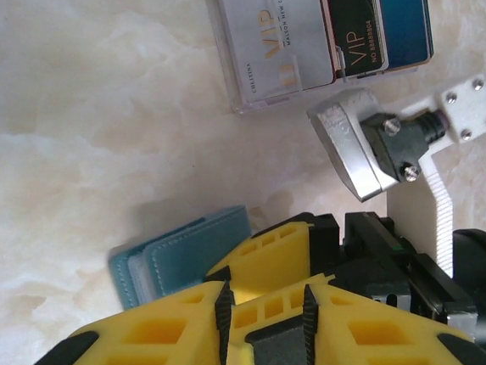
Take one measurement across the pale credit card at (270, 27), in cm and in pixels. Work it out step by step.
Real span ≈ 5.7 cm
Endpoints: (228, 37), (323, 16)
Span in pixels = √((323 - 228)² + (37 - 16)²) = 97 px
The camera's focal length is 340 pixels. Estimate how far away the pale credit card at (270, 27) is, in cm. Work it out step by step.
Depth = focal length · real span / span in pixels = 340 · 5.7 / 97 = 20.0 cm
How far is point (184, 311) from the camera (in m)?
0.072
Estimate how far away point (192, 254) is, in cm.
17.7
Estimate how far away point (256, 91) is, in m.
0.208
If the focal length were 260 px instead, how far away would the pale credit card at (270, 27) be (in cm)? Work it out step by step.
Depth = focal length · real span / span in pixels = 260 · 5.7 / 97 = 15.3 cm
